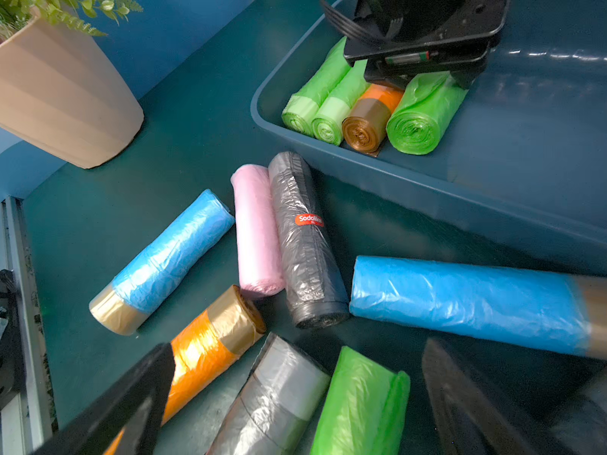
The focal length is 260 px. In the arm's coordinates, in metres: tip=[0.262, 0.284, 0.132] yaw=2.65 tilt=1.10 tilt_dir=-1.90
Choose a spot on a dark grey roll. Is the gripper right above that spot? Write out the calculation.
Dark grey roll: pixel (314, 283)
Where the gripper would land: (334, 384)
Gap right in the picture ≈ -0.007 m
Gap up in the picture ≈ 0.058 m
Picture right, in the arm's axes = (cos(yaw), sin(yaw)) = (cos(2.65), sin(2.65)) = (-0.882, 0.472)
Picture up, in the arm's axes = (-sin(yaw), cos(yaw)) = (-0.472, -0.882)
Move = gap right · picture right + gap up · picture up = -0.007 · (-0.882, 0.472) + 0.058 · (-0.472, -0.882) = (-0.021, -0.054) m
Target = tip + move = (0.262, 0.284) + (-0.021, -0.054) = (0.241, 0.230) m
Distance to move = √((-0.021)² + (-0.054)²) = 0.058 m
Lined up (within 0.02 m)? 0.058 ≥ 0.02, so no
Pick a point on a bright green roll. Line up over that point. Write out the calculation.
Bright green roll: pixel (365, 408)
Where the gripper would land: (334, 384)
Gap right in the picture ≈ 0.017 m
Gap up in the picture ≈ -0.013 m
Picture right, in the arm's axes = (cos(yaw), sin(yaw)) = (cos(2.65), sin(2.65)) = (-0.882, 0.472)
Picture up, in the arm's axes = (-sin(yaw), cos(yaw)) = (-0.472, -0.882)
Move = gap right · picture right + gap up · picture up = 0.017 · (-0.882, 0.472) + (-0.013) · (-0.472, -0.882) = (-0.009, 0.019) m
Target = tip + move = (0.262, 0.284) + (-0.009, 0.019) = (0.253, 0.303) m
Distance to move = √((-0.009)² + 0.019²) = 0.021 m
Already lined up (within 0.02 m)? 0.021 ≥ 0.02, so no
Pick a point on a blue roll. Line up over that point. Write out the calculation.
Blue roll: pixel (519, 307)
Where the gripper would land: (334, 384)
Gap right in the picture ≈ 0.111 m
Gap up in the picture ≈ 0.034 m
Picture right, in the arm's axes = (cos(yaw), sin(yaw)) = (cos(2.65), sin(2.65)) = (-0.882, 0.472)
Picture up, in the arm's axes = (-sin(yaw), cos(yaw)) = (-0.472, -0.882)
Move = gap right · picture right + gap up · picture up = 0.111 · (-0.882, 0.472) + 0.034 · (-0.472, -0.882) = (-0.114, 0.022) m
Target = tip + move = (0.262, 0.284) + (-0.114, 0.022) = (0.148, 0.306) m
Distance to move = √((-0.114)² + 0.022²) = 0.116 m
Already lined up (within 0.02 m)? 0.116 ≥ 0.02, so no
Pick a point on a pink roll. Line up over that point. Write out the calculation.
Pink roll: pixel (258, 245)
Where the gripper would land: (334, 384)
Gap right in the picture ≈ -0.059 m
Gap up in the picture ≈ 0.101 m
Picture right, in the arm's axes = (cos(yaw), sin(yaw)) = (cos(2.65), sin(2.65)) = (-0.882, 0.472)
Picture up, in the arm's axes = (-sin(yaw), cos(yaw)) = (-0.472, -0.882)
Move = gap right · picture right + gap up · picture up = -0.059 · (-0.882, 0.472) + 0.101 · (-0.472, -0.882) = (0.004, -0.117) m
Target = tip + move = (0.262, 0.284) + (0.004, -0.117) = (0.266, 0.167) m
Distance to move = √(0.004² + (-0.117)²) = 0.117 m
Already lined up (within 0.02 m)? 0.117 ≥ 0.02, so no
